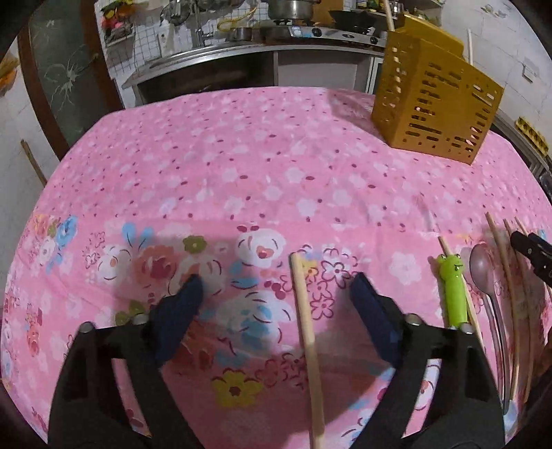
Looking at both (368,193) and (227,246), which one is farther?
(368,193)

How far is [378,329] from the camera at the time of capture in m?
0.073

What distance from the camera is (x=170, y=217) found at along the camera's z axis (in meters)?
0.146

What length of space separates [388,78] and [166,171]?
259mm

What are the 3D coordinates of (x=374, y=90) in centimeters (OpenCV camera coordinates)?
(60.9, -79.9, 103.6)

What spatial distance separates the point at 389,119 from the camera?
19.6cm

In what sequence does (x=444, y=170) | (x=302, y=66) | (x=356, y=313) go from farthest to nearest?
1. (x=302, y=66)
2. (x=444, y=170)
3. (x=356, y=313)

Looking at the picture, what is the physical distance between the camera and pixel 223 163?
0.181 meters

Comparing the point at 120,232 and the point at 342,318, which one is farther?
the point at 120,232

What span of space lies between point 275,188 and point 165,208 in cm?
8.7

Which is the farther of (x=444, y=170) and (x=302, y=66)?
(x=302, y=66)

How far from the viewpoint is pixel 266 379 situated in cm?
8.5

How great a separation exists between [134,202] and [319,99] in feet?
0.880

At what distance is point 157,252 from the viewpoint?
128 millimetres

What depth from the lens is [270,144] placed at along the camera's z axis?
197 millimetres

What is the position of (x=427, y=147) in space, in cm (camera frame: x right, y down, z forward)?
(18.0, -8.6, 19.4)

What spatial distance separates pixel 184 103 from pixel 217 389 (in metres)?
0.360

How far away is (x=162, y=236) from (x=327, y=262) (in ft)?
0.372

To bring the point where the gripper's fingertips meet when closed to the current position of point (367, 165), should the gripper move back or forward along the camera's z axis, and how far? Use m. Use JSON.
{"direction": "forward", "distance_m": 0.048}

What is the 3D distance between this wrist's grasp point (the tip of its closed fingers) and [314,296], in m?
0.030

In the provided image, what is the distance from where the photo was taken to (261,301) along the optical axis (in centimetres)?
11.2

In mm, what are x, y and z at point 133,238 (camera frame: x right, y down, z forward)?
(-107, 14, 134)

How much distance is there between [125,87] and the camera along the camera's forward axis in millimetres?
514

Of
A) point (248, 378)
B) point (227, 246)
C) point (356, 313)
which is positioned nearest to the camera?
point (248, 378)

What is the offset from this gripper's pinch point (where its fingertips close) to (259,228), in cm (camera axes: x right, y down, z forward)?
(-1.0, -2.9, 0.9)

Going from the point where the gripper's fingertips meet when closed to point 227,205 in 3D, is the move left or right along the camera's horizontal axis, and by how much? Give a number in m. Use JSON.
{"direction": "left", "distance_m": 0.035}

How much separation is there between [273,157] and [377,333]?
0.518 ft
